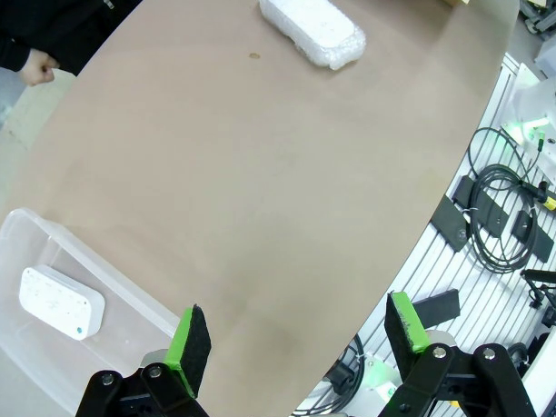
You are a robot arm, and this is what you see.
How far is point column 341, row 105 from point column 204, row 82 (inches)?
about 8.1 in
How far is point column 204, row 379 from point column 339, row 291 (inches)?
about 9.4 in
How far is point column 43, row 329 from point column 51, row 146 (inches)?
about 11.8 in
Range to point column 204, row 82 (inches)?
about 18.1 in
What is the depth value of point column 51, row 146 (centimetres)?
about 44.2 cm
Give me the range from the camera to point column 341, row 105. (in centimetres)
about 46.7 cm
